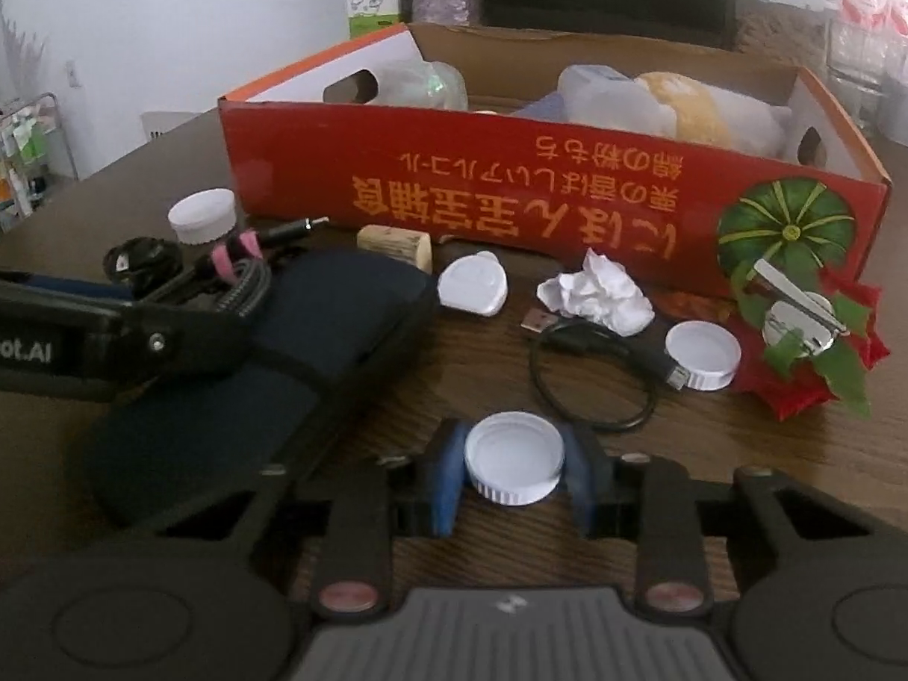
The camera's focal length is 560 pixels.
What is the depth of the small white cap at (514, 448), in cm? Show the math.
True size: about 2.6 cm
Endpoints: (514, 411), (514, 505)
Size in the image = 505 - 411 = 94 px
Depth = focal length * true size / size in the image = 560 * 2.6 / 94 = 15.5 cm
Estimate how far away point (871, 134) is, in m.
0.454
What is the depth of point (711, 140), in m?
0.279
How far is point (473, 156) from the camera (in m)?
0.229
